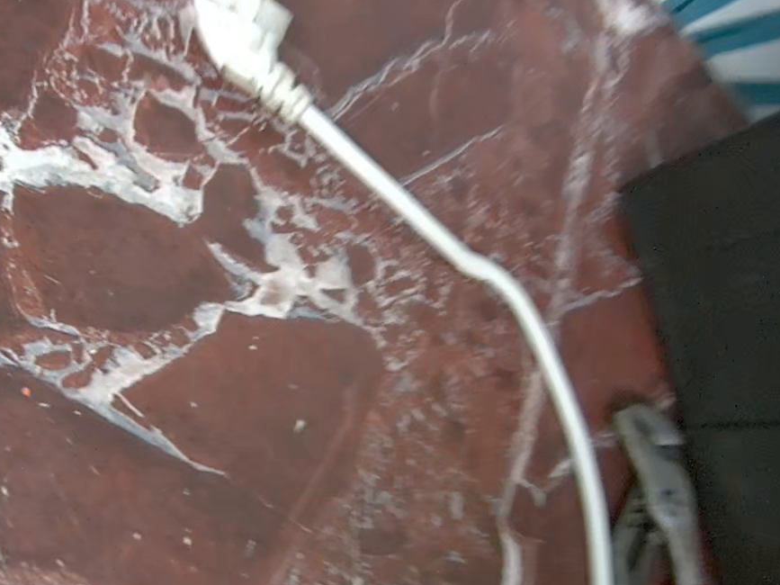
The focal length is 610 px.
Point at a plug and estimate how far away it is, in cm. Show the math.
Position in the image: (243, 19)
Edges: (196, 31), (290, 15)
Span in pixels = √((290 - 196)² + (31 - 15)²) = 95 px
Physical span ≈ 4.0 cm
Depth = focal length × physical span / span in pixels = 610 × 4.0 / 95 = 25.7 cm
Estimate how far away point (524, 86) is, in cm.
29.6
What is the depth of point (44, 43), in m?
0.21
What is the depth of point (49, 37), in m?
0.21
